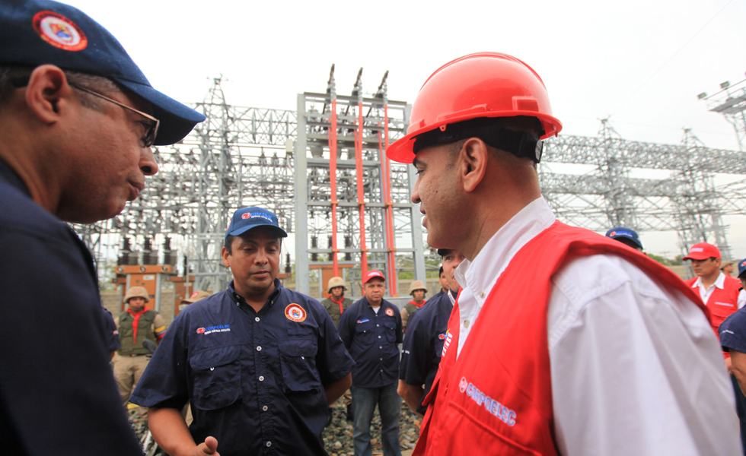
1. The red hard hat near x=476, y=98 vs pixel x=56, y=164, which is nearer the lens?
Pixel x=56, y=164, by the look of it.
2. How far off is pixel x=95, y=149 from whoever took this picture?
587 millimetres.
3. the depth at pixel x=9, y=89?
Roughly 534 millimetres from the viewpoint.
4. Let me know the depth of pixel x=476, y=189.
It's roughly 711 millimetres from the lens.
